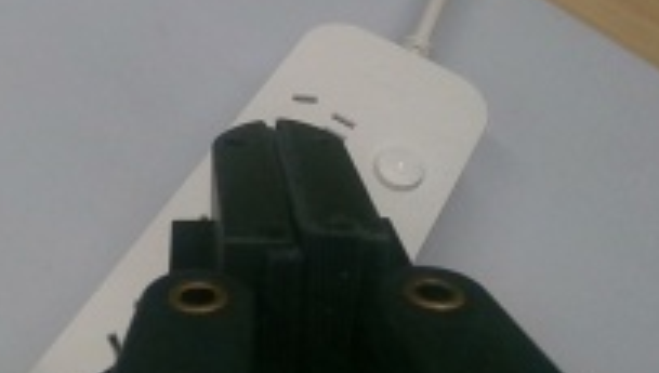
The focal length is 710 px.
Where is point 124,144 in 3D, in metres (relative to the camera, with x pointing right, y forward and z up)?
(-0.073, 0.243, 0.015)

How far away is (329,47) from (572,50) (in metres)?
0.118

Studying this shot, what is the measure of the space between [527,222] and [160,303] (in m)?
0.208

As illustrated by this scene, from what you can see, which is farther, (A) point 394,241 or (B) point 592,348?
(B) point 592,348

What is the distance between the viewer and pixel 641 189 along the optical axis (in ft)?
0.908

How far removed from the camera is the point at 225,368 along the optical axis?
0.061 metres

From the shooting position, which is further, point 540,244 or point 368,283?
point 540,244

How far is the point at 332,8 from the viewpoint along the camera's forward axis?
297mm

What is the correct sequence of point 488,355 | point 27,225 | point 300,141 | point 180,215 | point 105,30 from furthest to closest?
point 105,30 > point 27,225 > point 180,215 > point 300,141 > point 488,355

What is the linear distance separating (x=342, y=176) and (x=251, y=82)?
18.5 centimetres

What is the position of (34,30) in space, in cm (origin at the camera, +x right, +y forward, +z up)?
(-11.6, 26.1, 6.2)

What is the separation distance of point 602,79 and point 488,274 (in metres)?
0.106

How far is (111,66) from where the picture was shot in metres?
0.259

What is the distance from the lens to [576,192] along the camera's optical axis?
0.271 meters

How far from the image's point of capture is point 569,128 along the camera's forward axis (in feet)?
0.939

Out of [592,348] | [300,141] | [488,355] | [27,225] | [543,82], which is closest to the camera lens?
[488,355]

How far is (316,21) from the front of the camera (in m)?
0.292

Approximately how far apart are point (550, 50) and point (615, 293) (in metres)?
0.104

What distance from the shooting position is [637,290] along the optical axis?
0.255 m

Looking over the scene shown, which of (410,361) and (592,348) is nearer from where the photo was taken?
(410,361)

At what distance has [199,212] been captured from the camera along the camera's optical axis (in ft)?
0.654

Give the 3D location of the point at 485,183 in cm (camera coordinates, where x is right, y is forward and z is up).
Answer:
(5.3, 26.5, 0.2)

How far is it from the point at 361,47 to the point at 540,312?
10.3 cm
